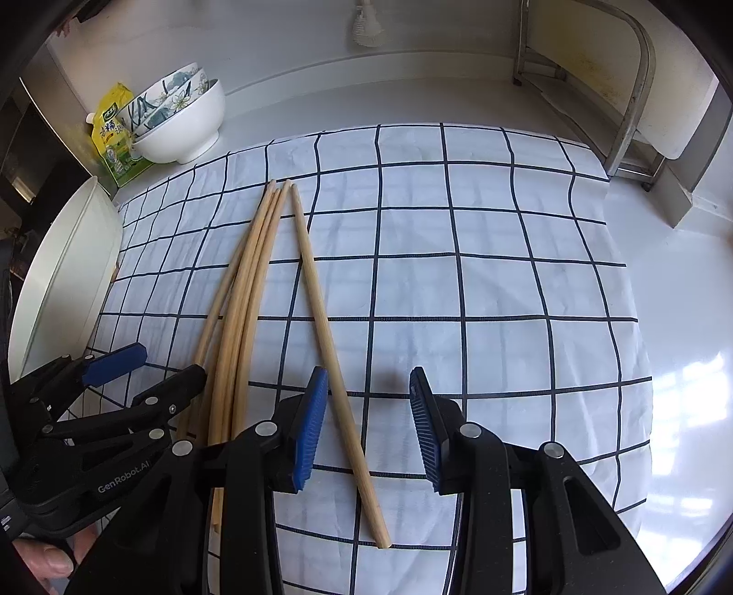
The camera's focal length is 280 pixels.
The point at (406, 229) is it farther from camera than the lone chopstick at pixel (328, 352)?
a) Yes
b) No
a
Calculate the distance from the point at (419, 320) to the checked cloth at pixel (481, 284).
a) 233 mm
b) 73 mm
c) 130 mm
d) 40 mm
d
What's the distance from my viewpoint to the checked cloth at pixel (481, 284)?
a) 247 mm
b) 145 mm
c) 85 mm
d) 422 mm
b
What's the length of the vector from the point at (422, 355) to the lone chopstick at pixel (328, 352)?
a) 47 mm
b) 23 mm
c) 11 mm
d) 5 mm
a
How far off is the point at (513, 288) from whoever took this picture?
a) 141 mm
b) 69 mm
a
